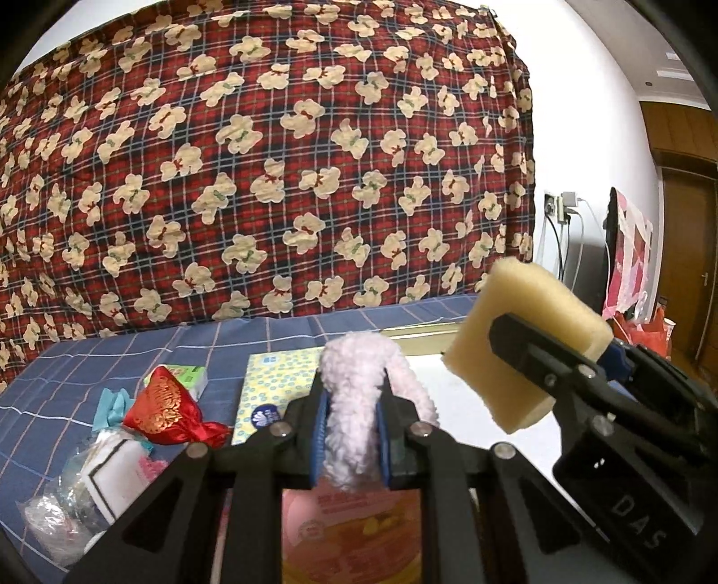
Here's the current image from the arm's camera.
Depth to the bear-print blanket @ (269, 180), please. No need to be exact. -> Roughly 40 cm.
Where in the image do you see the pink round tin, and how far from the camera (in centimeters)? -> (350, 535), 9 cm
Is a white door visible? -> No.
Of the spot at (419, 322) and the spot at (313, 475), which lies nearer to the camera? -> The spot at (313, 475).
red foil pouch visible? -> Yes.
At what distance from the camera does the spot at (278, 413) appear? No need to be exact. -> Roughly 18 cm.
